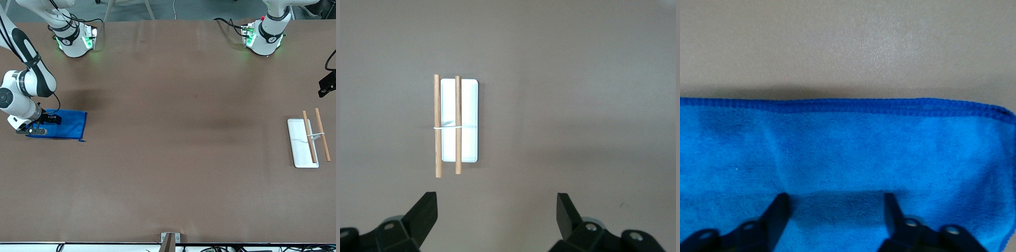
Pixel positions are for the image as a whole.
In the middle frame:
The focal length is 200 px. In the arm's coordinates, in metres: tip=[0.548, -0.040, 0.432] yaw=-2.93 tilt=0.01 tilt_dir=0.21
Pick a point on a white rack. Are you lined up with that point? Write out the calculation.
White rack: pixel (468, 121)
Going straight down, the gripper lands at: (508, 135)
Gap right in the picture ≈ -0.116 m
Gap up in the picture ≈ 0.045 m
Picture right, in the arm's axes = (cos(yaw), sin(yaw)) = (cos(-2.93), sin(-2.93)) = (-0.978, -0.210)
Picture up, in the arm's axes = (-sin(yaw), cos(yaw)) = (0.210, -0.978)
Move = gap right × picture right + gap up × picture up = -0.116 × (-0.978, -0.210) + 0.045 × (0.210, -0.978) = (0.123, -0.020) m
New position = tip + move = (0.548, -0.040) + (0.123, -0.020) = (0.671, -0.060) m
Distance to move = √(0.123² + (-0.020)²) = 0.125 m
Lined up (within 0.02 m)? 0.125 ≥ 0.02, so no
